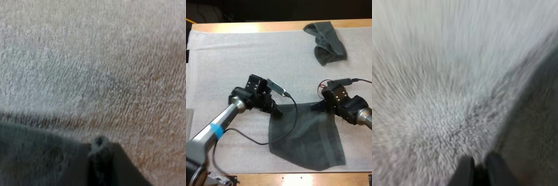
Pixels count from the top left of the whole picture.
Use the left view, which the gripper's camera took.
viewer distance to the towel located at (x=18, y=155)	162 mm
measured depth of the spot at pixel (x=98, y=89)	172 mm
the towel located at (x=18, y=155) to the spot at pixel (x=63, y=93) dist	53 mm
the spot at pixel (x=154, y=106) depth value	169 mm
